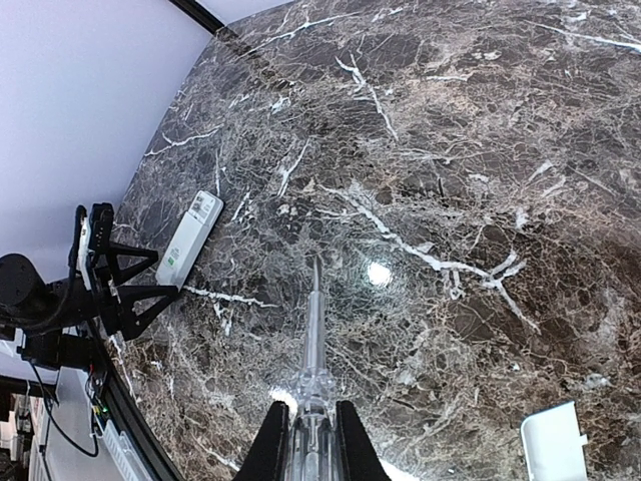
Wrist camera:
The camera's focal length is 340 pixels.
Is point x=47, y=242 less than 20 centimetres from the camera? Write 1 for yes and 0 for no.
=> 0
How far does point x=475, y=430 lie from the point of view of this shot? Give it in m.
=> It's roughly 0.182 metres from the lens.
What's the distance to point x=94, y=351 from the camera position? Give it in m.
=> 0.516 metres.
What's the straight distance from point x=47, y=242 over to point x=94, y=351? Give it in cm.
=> The distance is about 27.4 centimetres.
